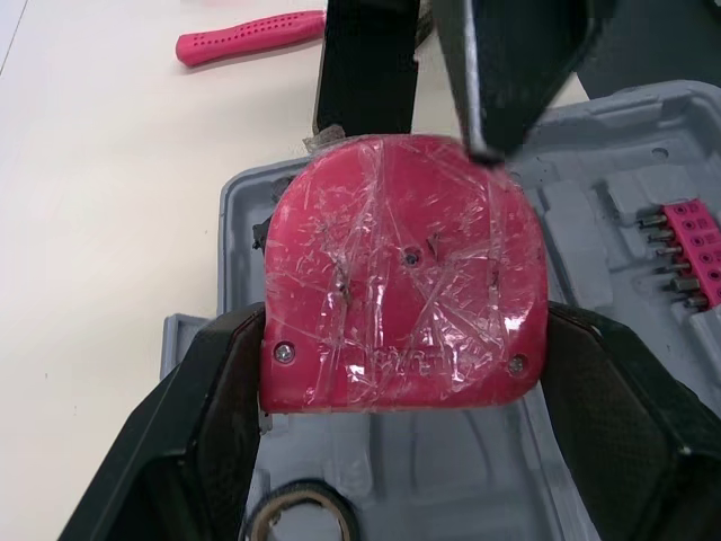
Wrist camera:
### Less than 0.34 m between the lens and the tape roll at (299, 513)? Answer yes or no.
Yes.

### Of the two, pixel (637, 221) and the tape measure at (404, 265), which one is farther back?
Pixel (637, 221).

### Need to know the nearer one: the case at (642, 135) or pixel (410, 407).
Pixel (410, 407).

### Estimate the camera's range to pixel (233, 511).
Approx. 7.3 cm.

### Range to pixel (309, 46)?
Approx. 29.1 cm.

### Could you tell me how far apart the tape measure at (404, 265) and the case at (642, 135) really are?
Approx. 18.5 cm.

